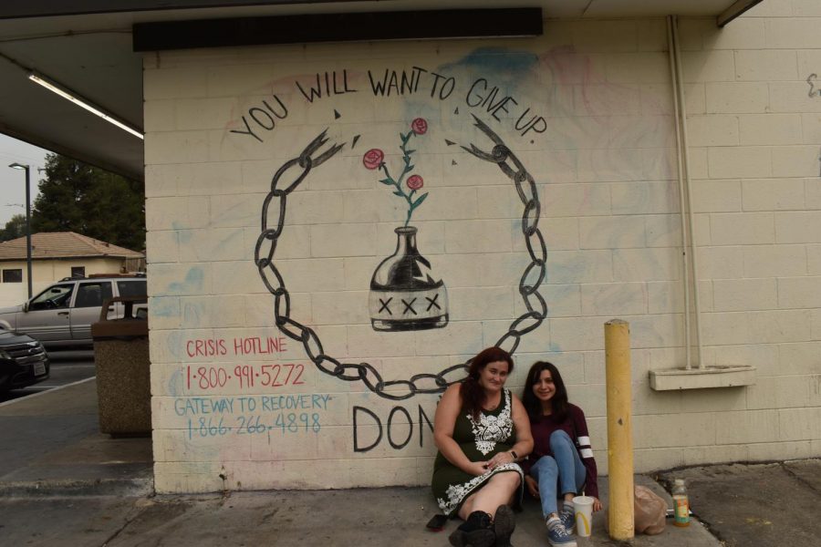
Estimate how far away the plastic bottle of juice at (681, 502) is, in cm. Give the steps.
Opposite edges: (679, 478), (682, 526)
Physical size ~ 29.1 cm
Size in the image = sqrt((682 - 679)**2 + (526 - 478)**2) = 48 px
Focal length ~ 640 px
Distance = focal length * physical size / size in the image = 640 * 29.1 / 48 = 388.0 cm
